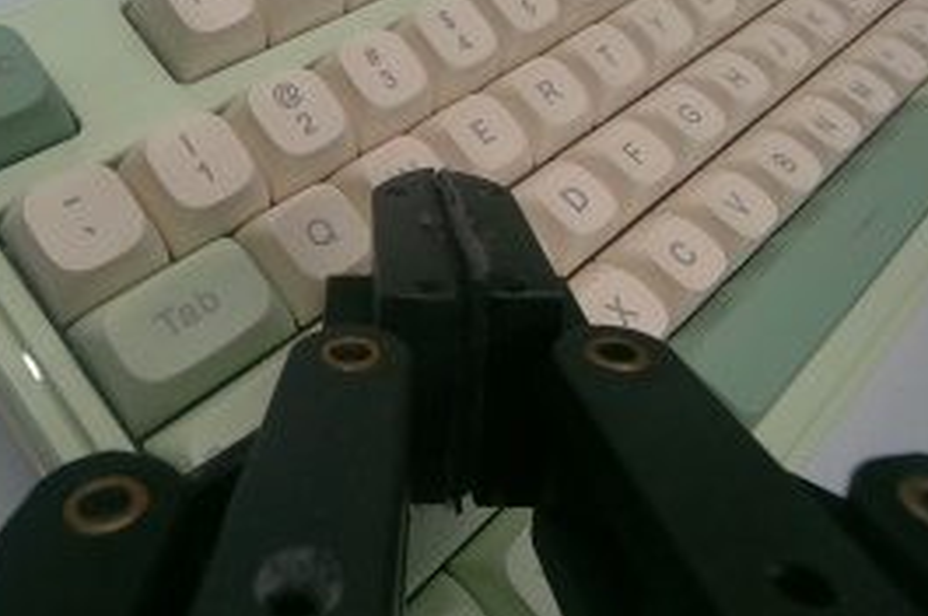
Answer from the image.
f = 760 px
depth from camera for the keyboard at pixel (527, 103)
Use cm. approximately 14.0 centimeters
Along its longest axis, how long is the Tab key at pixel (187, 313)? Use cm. approximately 2.6 centimeters
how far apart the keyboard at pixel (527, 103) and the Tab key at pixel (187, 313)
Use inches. approximately 2.9 inches
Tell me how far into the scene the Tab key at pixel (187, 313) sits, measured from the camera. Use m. approximately 0.103 meters
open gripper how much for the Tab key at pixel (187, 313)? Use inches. approximately 0.7 inches
